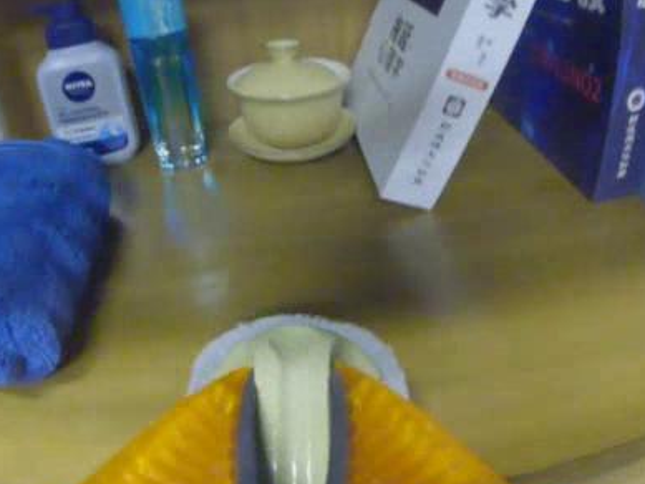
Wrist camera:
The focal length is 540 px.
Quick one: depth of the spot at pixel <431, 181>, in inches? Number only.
11.3

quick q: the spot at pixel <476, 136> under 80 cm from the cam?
yes

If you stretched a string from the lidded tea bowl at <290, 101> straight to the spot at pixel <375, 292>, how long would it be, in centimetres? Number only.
14.4

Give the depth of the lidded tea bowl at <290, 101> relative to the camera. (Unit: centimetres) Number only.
31.0

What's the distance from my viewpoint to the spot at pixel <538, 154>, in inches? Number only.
13.4

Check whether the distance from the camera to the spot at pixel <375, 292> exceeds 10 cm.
yes

